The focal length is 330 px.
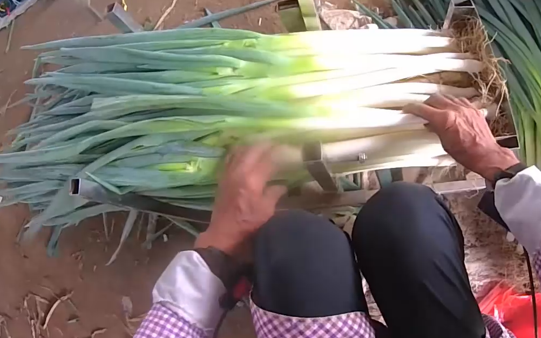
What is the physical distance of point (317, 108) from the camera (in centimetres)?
50.2

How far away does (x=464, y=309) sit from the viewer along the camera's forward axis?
287mm

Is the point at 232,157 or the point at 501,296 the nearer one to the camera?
the point at 232,157

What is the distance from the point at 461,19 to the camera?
0.494m

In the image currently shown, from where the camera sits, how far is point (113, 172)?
1.560 ft

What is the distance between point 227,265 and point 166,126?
20.5 centimetres

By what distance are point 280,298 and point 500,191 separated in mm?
280

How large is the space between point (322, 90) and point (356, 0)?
600mm

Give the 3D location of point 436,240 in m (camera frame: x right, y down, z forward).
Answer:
(0.161, 0.069, 0.291)

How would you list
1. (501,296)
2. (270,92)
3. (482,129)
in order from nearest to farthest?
(482,129) < (270,92) < (501,296)

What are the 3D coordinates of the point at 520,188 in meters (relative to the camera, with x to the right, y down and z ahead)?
(0.279, 0.019, 0.296)

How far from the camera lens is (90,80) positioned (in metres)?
0.565

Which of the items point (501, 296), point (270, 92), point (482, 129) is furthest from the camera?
point (501, 296)

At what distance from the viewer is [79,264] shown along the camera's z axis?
0.999 meters

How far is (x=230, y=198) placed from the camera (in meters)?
0.422

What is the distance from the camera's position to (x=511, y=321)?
62.7 cm

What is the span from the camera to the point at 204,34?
1.742 ft

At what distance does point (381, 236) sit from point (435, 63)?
33.0 cm

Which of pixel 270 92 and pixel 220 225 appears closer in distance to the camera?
pixel 220 225

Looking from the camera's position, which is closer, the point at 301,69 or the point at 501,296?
the point at 301,69

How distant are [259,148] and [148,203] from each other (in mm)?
283

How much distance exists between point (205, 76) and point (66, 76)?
33.2 centimetres

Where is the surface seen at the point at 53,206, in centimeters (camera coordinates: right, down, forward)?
(-39.6, 6.1, 50.4)
